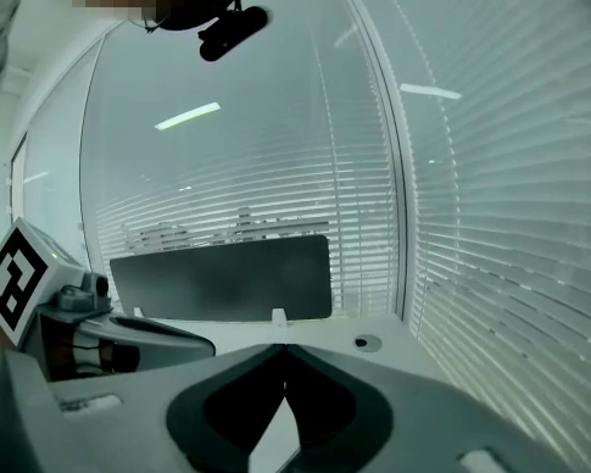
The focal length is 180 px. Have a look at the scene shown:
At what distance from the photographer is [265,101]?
450 mm

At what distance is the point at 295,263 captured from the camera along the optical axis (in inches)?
18.09

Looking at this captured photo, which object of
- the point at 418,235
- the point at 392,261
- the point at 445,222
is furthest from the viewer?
the point at 392,261

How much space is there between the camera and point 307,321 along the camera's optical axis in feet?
1.59

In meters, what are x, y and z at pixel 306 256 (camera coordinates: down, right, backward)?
(0.050, 0.028, -0.457)

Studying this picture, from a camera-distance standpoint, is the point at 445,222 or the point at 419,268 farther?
the point at 419,268

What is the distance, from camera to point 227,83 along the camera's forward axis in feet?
1.45

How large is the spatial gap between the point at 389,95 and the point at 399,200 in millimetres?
296

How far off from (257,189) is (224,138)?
0.18 m

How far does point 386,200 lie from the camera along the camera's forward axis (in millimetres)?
467

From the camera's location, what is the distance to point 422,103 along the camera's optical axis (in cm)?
30.9

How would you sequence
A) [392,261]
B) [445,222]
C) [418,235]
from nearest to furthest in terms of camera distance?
[445,222] → [418,235] → [392,261]

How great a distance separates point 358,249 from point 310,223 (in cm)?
15.0

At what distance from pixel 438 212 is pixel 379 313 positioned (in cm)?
32.2

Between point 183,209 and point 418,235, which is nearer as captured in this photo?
point 418,235

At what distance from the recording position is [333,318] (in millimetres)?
493

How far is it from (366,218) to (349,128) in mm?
248

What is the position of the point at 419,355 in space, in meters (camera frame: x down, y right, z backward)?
(0.245, 0.265, -0.302)

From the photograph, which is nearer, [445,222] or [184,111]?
[445,222]

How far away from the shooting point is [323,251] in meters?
0.45

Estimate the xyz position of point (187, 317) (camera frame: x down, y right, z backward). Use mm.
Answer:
(256, -344, -495)

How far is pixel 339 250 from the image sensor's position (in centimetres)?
48.7

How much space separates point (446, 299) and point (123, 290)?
38.42 inches
